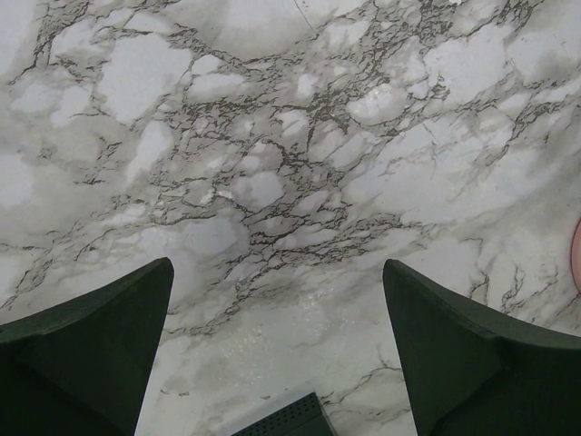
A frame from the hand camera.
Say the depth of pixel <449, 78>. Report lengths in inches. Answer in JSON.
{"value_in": 9.1}
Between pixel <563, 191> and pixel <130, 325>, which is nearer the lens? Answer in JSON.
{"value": "pixel <130, 325>"}
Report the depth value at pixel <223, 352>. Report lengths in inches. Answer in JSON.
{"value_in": 9.2}
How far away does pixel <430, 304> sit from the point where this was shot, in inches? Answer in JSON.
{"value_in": 3.9}
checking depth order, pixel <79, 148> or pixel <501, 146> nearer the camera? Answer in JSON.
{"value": "pixel <79, 148>"}
